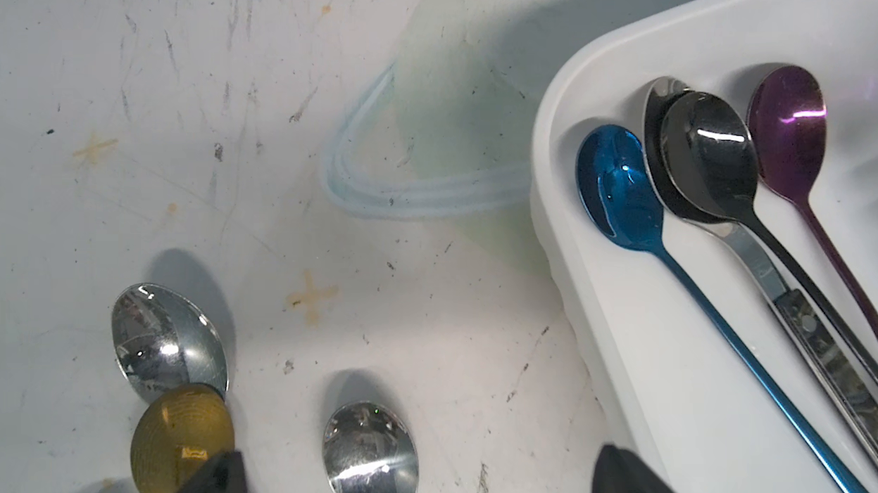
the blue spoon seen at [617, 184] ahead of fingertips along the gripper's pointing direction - 11 centimeters
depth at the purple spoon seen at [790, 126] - 21 centimeters
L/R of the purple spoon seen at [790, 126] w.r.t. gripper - right
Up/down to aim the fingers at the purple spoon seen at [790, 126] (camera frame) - up
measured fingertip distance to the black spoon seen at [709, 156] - 17 centimeters
